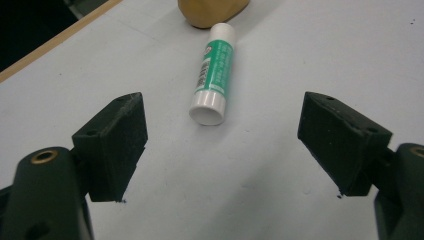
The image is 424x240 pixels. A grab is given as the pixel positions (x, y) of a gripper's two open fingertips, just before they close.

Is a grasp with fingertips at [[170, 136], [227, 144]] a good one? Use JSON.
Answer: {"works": false, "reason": "misses"}

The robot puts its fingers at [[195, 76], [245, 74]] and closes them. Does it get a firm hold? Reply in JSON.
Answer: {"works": true}

